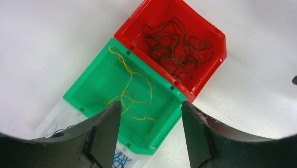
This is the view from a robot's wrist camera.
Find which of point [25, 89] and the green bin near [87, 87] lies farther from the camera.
point [25, 89]
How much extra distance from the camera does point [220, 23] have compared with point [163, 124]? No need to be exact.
about 5 centimeters
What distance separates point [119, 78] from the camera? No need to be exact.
about 32 centimeters
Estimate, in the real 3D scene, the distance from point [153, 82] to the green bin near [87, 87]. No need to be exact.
about 12 centimeters
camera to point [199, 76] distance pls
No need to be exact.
about 29 centimeters
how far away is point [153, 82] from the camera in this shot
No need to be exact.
about 29 centimeters
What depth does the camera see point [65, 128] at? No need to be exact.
about 30 centimeters
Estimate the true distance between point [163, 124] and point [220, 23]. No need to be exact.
about 25 centimeters
